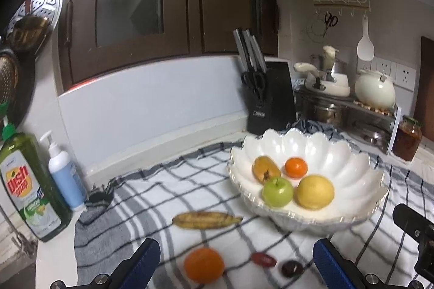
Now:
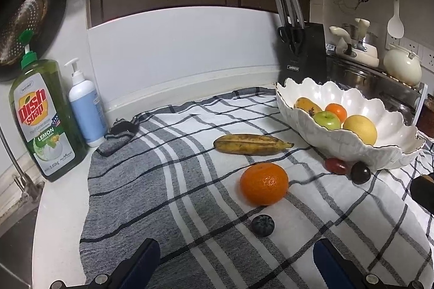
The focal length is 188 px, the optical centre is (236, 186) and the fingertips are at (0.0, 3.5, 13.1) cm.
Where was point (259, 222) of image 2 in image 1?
out of view
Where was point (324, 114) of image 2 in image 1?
[275, 181]
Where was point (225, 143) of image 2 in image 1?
[180, 222]
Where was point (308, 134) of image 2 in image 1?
[254, 208]
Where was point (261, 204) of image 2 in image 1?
[201, 285]
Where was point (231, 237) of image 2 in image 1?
out of view
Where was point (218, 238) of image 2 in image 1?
out of view
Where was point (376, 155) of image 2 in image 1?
[321, 227]
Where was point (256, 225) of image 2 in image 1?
out of view
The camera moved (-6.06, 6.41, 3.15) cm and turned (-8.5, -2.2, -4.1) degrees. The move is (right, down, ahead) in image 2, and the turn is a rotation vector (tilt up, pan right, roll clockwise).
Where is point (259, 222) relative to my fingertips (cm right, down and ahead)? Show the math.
Same point in image 1: out of view, so can't triangulate
Depth: about 16.4 cm
Right of the camera = (x - centre x) * depth / focal length = (259 - 236) * 16.4 / 188 = 2.0 cm
Down from the camera = (y - centre y) * depth / focal length = (222 - 186) * 16.4 / 188 = 3.1 cm
From the fingertips = (right, down, depth) - fingertips = (2.0, 3.1, 16.4) - (0.0, 3.5, 13.1) = (2.0, -0.4, 3.3) cm
If I closed now, would that point be between the fingertips? no
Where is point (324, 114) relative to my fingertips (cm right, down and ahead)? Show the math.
Same point in image 1: (275, 181)
Lens distortion: too large to triangulate
Depth: about 24.4 cm
Right of the camera: about 13.1 cm
Down from the camera: about -10.7 cm
From the fingertips = (right, down, depth) - fingertips = (13.1, -10.7, 24.4) - (0.0, 3.5, 13.1) = (13.1, -14.2, 11.3) cm
If I closed now, would that point be between the fingertips? no
